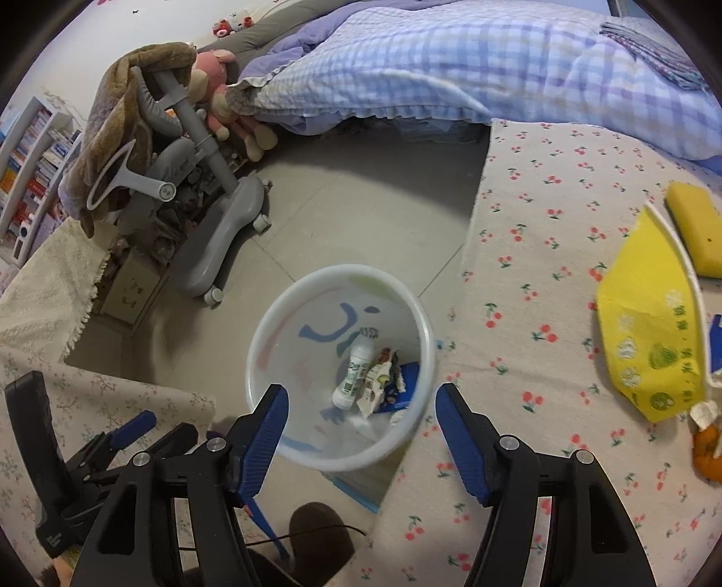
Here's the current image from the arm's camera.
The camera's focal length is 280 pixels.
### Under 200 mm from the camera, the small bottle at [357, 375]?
No

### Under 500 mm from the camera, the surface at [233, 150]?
No

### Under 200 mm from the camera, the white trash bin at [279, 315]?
No

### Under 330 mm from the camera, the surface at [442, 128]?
No

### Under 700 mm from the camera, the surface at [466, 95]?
Yes

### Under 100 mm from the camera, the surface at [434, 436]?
No

